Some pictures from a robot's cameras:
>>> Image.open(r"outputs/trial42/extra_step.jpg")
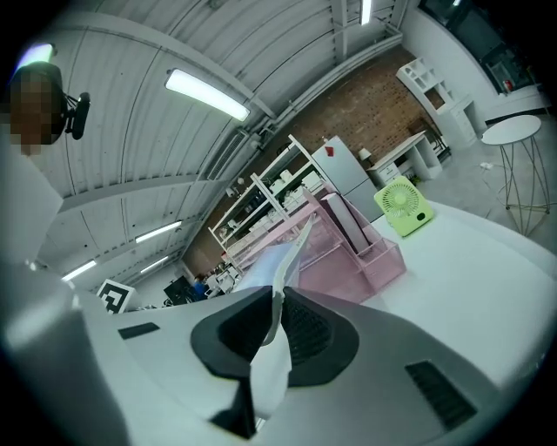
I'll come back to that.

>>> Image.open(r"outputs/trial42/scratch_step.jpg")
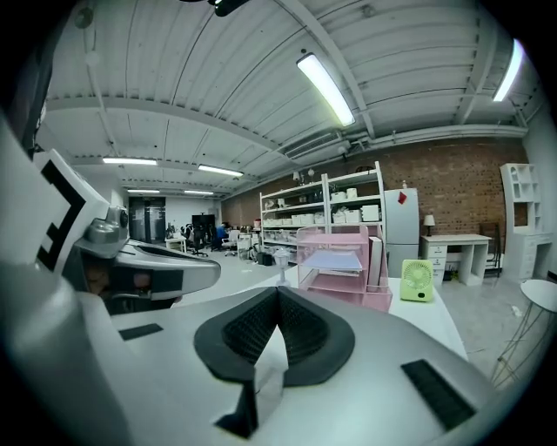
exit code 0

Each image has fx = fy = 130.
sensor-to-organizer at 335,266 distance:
1.2 feet
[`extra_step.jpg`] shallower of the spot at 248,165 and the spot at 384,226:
The spot at 384,226
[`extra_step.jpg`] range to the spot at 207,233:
14.4 feet
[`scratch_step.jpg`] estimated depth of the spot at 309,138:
7.9 feet
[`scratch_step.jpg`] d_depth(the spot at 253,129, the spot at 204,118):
2.0 feet
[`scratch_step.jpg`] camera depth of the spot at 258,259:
11.3 feet
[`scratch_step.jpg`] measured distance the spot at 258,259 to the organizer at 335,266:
10.7 feet
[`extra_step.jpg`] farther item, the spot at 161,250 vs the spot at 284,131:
The spot at 161,250
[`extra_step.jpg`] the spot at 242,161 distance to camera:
9.3 feet
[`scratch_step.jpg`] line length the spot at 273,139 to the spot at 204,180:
10.9 feet
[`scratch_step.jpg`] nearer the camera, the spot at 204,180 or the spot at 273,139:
The spot at 273,139
